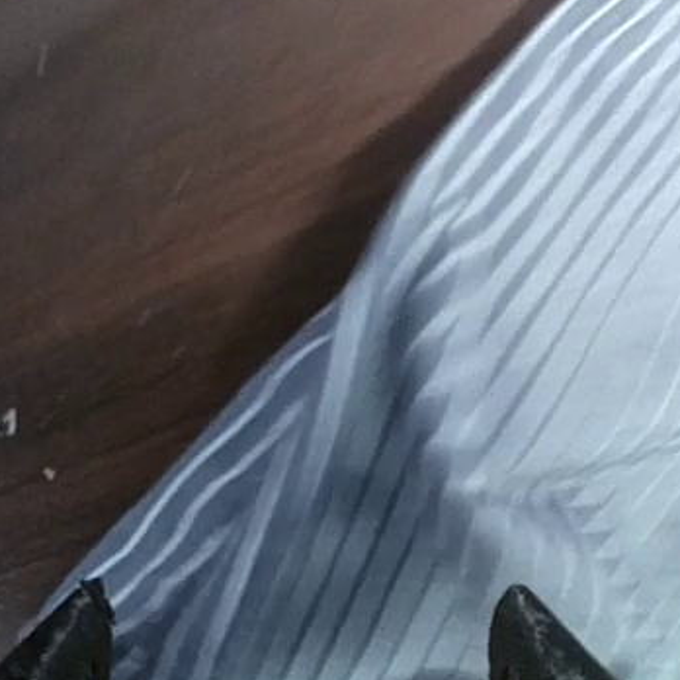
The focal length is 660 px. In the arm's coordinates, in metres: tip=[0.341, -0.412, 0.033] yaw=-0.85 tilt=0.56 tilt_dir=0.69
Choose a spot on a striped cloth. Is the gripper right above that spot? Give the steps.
Striped cloth: pixel (595, 380)
Going straight down, the gripper lands at: (295, 591)
Offset right in the image ~ 0.056 m
Offset up in the image ~ 0.038 m
Image right, in the arm's axes = (cos(yaw), sin(yaw)) = (cos(-0.85), sin(-0.85)) = (0.660, -0.751)
Image up, in the arm's axes = (-sin(yaw), cos(yaw)) = (0.751, 0.660)
Move = offset right * image right + offset up * image up = 0.056 * (0.660, -0.751) + 0.038 * (0.751, 0.660) = (0.065, -0.017) m
New position = tip + move = (0.341, -0.412) + (0.065, -0.017) = (0.406, -0.429) m
Length of the move = sqrt(0.065**2 + (-0.017)**2) = 0.067 m
Lined up (within 0.02 m)? 0.067 >= 0.02, so no
